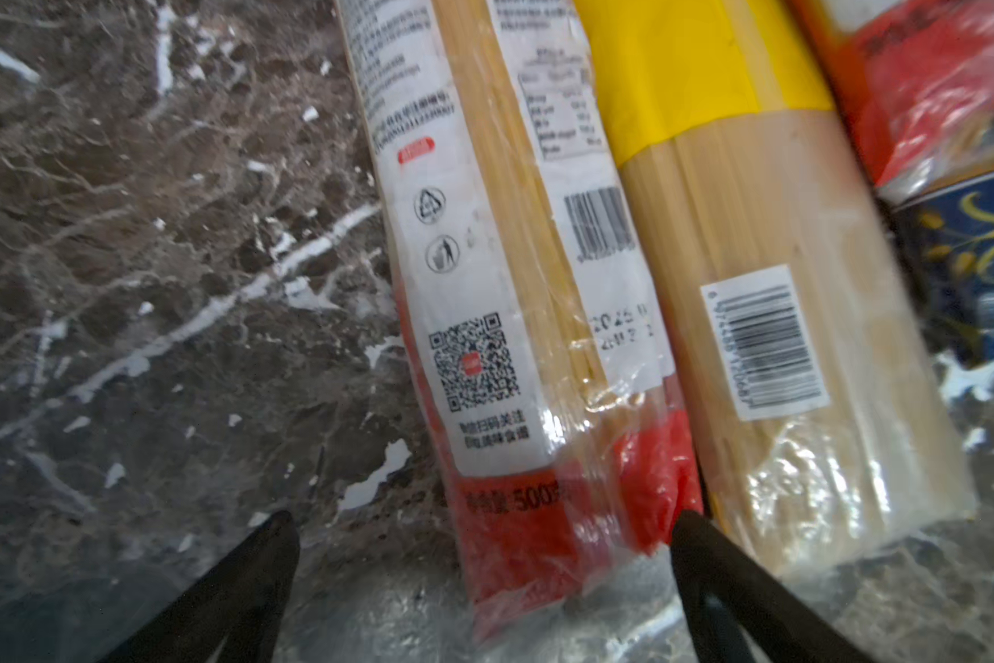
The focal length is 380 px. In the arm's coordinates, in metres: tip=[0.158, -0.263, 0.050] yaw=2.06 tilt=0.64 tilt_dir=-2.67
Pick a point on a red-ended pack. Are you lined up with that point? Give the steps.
Red-ended pack: pixel (512, 336)
Spot straight below the gripper: (476, 512)
Gap right in the image ≈ 0.011 m
Gap up in the image ≈ 0.046 m
Image right, in the arm's axes = (cos(yaw), sin(yaw)) = (cos(2.06), sin(2.06)) = (-0.470, 0.883)
Image up, in the arm's axes = (-sin(yaw), cos(yaw)) = (-0.883, -0.470)
Move = gap right × image right + gap up × image up = 0.011 × (-0.470, 0.883) + 0.046 × (-0.883, -0.470) = (-0.046, -0.012) m
Target = tip + move = (0.158, -0.263) + (-0.046, -0.012) = (0.112, -0.275) m
Distance to move = √((-0.046)² + (-0.012)²) = 0.048 m
Lined up (within 0.02 m)? 0.048 ≥ 0.02, so no
